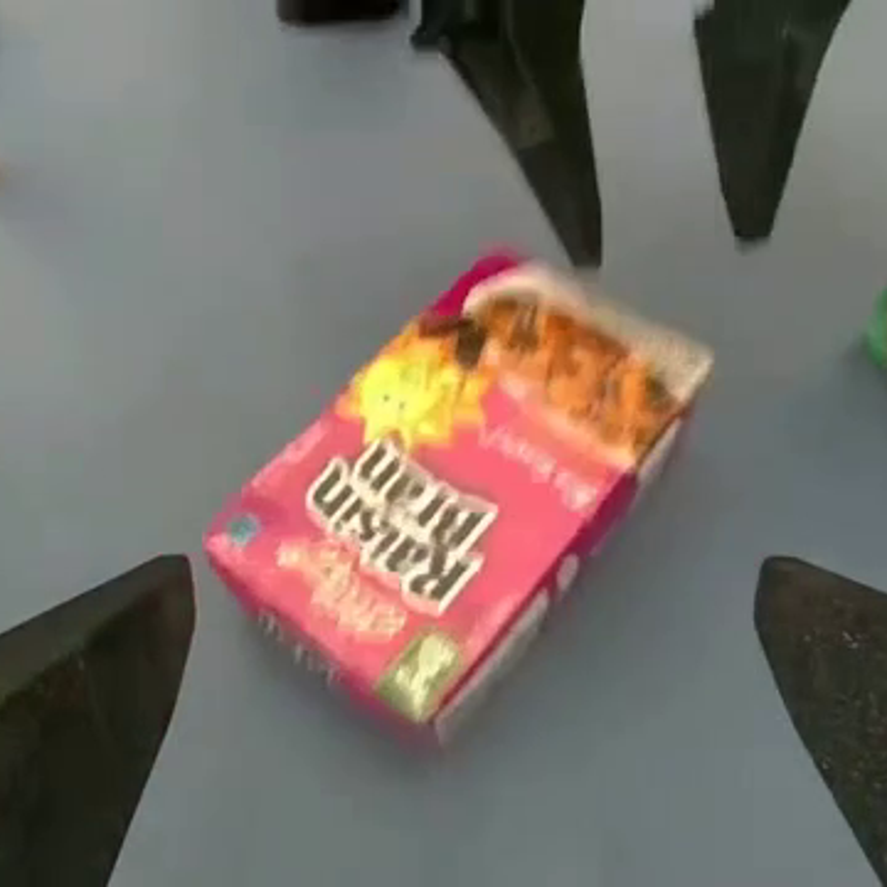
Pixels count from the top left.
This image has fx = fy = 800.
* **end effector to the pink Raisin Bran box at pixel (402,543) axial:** 0.079 metres
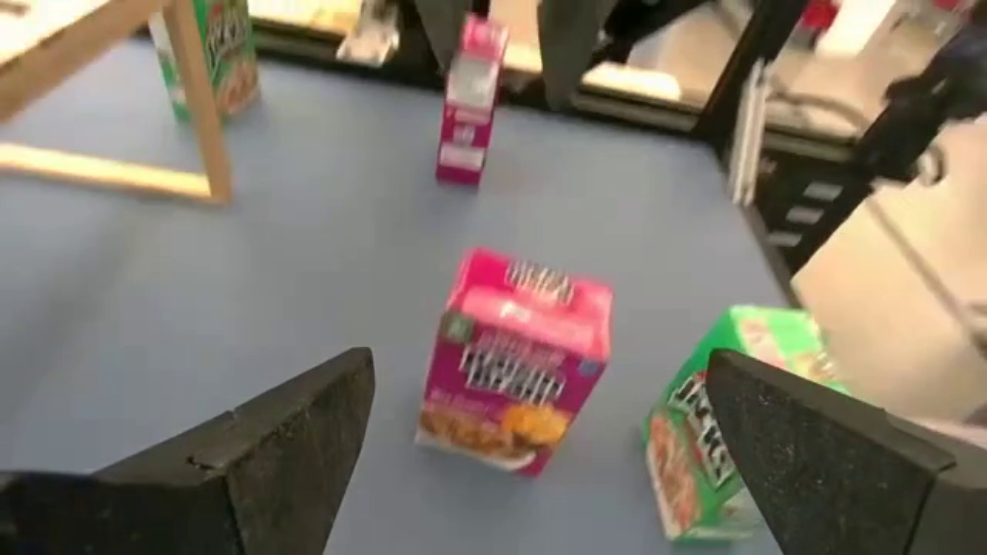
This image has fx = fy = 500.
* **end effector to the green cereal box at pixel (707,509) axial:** 0.095 metres
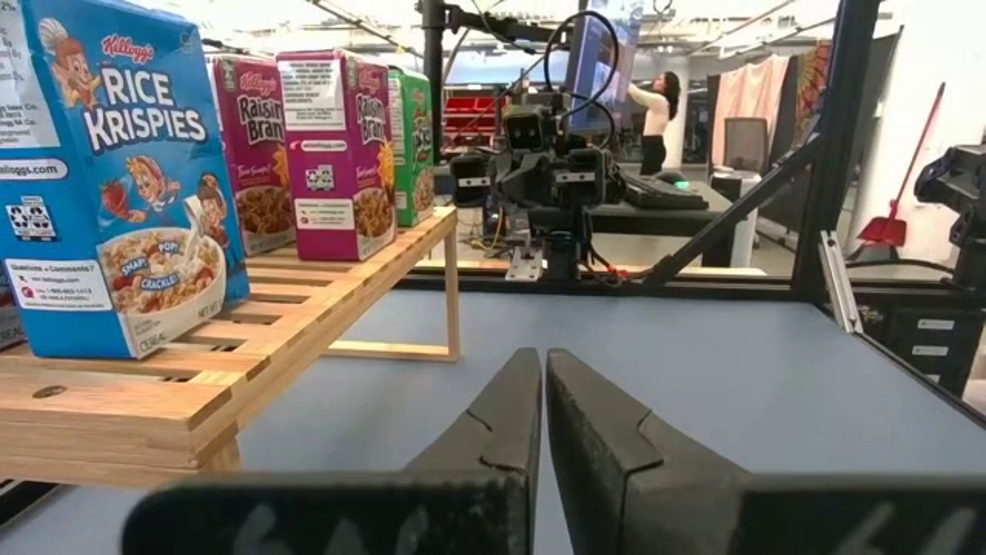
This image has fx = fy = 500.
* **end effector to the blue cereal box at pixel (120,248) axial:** 0.066 metres
